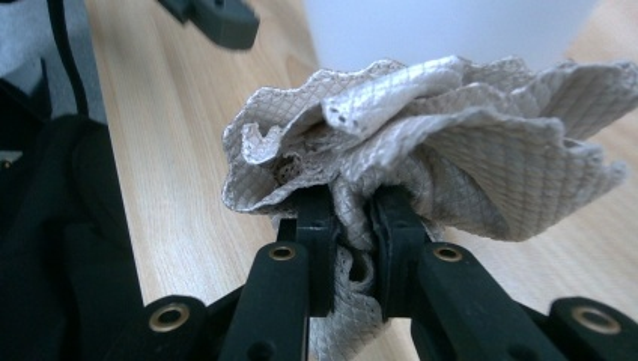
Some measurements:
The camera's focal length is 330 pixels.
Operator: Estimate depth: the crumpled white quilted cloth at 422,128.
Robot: about 0.075 m
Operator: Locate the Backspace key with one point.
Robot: no Backspace key in this image
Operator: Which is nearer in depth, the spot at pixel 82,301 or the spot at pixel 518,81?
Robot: the spot at pixel 518,81
